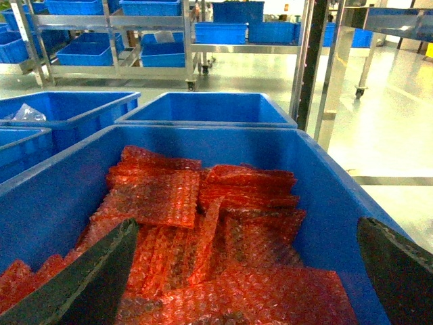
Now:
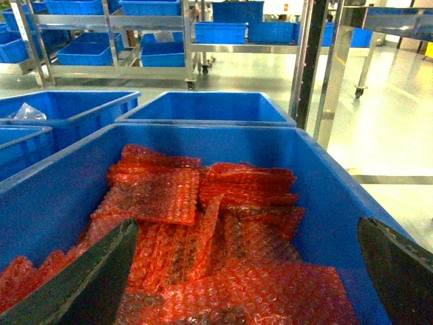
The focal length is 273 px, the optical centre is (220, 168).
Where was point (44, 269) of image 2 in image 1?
[42, 273]
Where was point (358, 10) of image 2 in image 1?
[359, 10]
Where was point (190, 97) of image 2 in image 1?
[190, 98]
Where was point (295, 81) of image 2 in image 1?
[296, 81]
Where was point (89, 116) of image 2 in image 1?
[89, 117]
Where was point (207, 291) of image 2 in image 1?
[207, 296]
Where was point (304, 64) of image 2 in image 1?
[305, 65]
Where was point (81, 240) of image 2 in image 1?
[80, 243]
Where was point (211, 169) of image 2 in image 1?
[211, 171]
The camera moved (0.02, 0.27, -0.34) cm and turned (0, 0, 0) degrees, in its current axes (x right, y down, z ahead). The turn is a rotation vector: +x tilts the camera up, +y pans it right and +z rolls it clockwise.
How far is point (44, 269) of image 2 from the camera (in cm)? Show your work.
In image 1: (42, 273)
Lens distortion: small
With the camera's turn undone = (42, 273) rotated by (0, 0, 0) degrees = (42, 273)
Shift in y = 273 - 269 = 4 px, too small to triangulate
Depth ≈ 23.3 cm
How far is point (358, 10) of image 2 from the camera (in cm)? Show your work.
In image 1: (359, 10)
Lens distortion: small
With the camera's turn undone = (359, 10) rotated by (0, 0, 0) degrees = (359, 10)
Shift in x = 359 - 358 = 1 px, too small to triangulate
Depth ≈ 62.0 cm
